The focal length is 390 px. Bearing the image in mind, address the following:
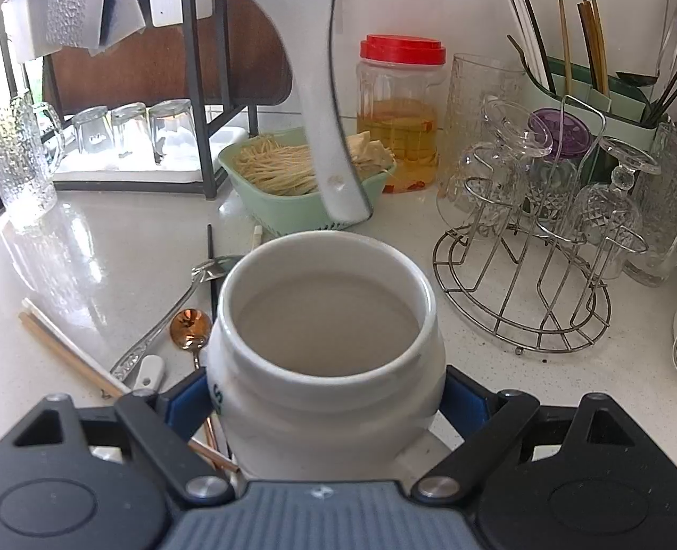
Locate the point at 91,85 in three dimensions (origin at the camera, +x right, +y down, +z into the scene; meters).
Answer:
(-0.332, -0.258, 0.411)

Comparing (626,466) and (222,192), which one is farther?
(222,192)

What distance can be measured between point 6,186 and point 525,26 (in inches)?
23.36

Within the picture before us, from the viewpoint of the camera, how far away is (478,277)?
312 millimetres

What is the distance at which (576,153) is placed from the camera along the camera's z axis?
25.3 centimetres

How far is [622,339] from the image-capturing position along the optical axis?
0.868 ft

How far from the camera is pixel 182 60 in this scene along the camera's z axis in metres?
0.39

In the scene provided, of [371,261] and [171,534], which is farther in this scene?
[371,261]

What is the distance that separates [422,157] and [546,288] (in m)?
0.20

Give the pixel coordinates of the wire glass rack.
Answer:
[526,291]

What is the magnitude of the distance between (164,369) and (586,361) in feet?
0.99

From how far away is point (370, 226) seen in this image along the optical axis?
369 mm

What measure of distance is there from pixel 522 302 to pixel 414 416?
0.772 ft

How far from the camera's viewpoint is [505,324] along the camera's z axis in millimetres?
277

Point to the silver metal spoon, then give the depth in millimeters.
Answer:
(169, 317), 268 millimeters

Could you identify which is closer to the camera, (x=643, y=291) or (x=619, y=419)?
(x=619, y=419)

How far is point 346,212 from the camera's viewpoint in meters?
0.13

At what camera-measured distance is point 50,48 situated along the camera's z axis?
0.32m

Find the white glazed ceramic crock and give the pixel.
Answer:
(326, 344)

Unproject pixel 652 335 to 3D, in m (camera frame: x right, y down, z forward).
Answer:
(0.282, 0.054, 0.266)

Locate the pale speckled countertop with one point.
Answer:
(446, 431)
